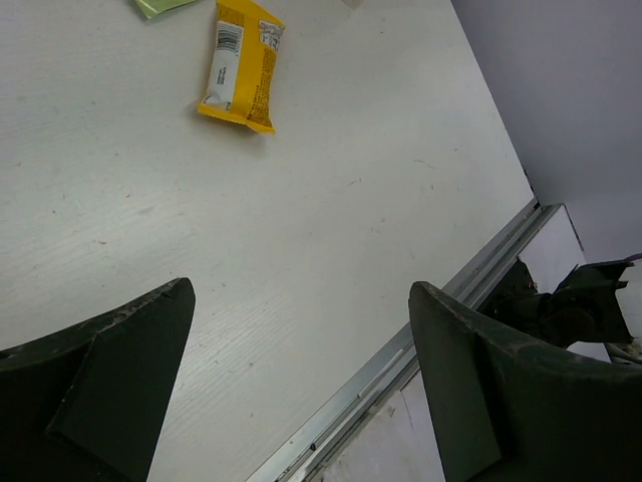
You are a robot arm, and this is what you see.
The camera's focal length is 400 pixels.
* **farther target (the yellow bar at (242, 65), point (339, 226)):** point (339, 226)
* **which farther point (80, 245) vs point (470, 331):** point (80, 245)
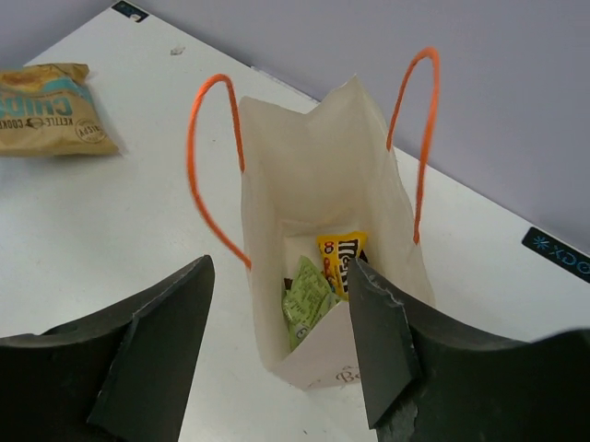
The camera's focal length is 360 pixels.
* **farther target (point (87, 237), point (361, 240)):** point (87, 237)
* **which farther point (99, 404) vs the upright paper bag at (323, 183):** the upright paper bag at (323, 183)
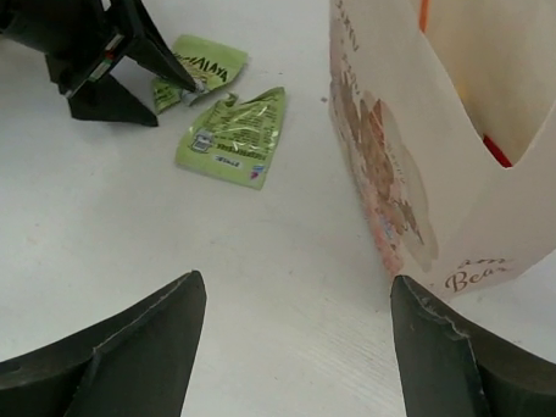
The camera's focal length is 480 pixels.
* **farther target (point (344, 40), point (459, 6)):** point (459, 6)
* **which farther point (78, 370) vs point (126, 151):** point (126, 151)
